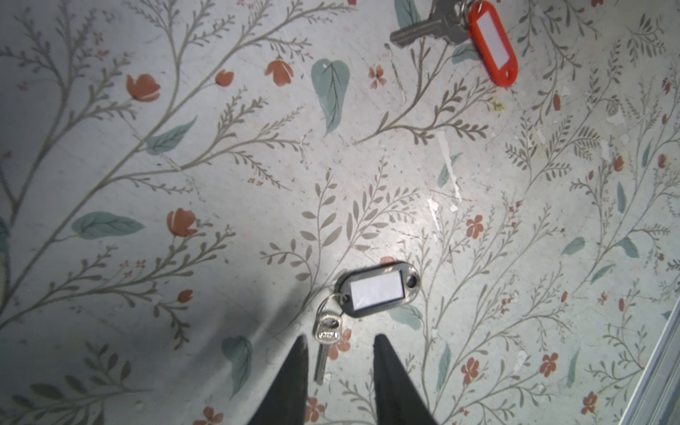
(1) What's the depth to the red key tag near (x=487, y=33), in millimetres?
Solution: 140 millimetres.
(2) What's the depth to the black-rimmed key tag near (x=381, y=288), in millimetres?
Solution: 129 millimetres.
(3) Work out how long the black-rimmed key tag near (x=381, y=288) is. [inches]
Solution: 1.8 inches.
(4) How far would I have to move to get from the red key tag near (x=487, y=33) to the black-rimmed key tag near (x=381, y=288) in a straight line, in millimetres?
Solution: 152 millimetres.
